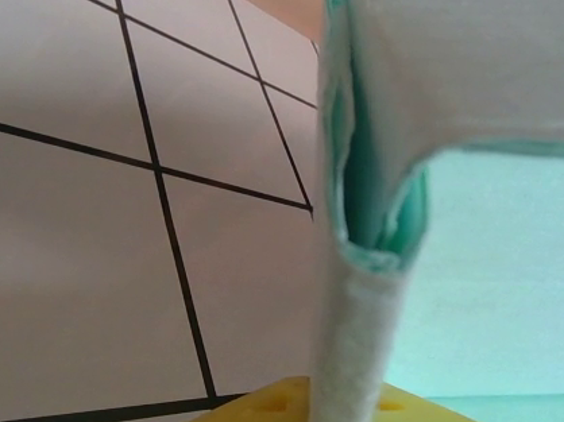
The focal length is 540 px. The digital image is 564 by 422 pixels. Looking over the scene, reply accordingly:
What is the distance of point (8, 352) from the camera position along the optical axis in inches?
5.72

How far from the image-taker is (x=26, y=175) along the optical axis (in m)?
0.18

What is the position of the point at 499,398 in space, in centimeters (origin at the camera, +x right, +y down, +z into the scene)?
(5.1, 4.4, 12.1)

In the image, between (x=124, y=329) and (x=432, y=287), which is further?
(x=124, y=329)

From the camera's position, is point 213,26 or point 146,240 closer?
point 146,240

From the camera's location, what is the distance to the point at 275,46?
400 millimetres

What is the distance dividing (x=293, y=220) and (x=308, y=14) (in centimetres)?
26.1

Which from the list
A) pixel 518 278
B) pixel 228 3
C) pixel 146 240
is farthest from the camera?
pixel 228 3

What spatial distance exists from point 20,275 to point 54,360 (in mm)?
27

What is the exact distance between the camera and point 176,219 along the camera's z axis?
0.22 m

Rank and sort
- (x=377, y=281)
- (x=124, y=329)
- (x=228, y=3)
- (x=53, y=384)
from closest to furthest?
(x=377, y=281)
(x=53, y=384)
(x=124, y=329)
(x=228, y=3)

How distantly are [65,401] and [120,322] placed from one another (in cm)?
3.1

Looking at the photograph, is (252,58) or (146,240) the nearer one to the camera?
(146,240)

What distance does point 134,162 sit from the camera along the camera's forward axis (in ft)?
0.73

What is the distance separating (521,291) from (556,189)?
2.6cm

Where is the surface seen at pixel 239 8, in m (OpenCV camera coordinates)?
(-0.031, -0.148, 0.391)

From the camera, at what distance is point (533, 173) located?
0.07m

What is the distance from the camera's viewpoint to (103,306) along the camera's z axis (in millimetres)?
173

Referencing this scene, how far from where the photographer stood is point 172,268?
0.20 meters

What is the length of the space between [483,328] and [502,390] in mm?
27

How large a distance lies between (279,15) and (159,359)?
0.35 metres

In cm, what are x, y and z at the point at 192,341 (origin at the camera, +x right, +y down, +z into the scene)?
(-3.1, 4.6, 18.9)

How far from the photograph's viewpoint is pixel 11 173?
0.583 feet
